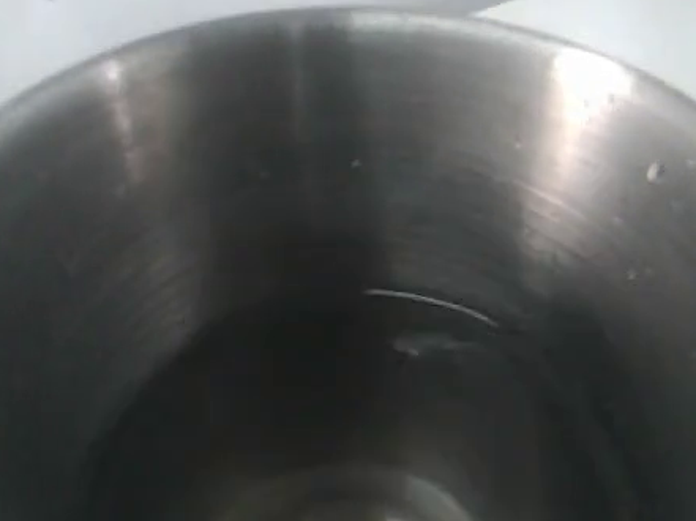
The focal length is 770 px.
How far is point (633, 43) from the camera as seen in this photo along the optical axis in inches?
25.09

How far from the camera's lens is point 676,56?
0.612m

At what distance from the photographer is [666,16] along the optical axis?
0.664 meters

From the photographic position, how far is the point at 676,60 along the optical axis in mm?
607

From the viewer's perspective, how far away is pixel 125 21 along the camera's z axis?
0.571m

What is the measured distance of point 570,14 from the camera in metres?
0.688
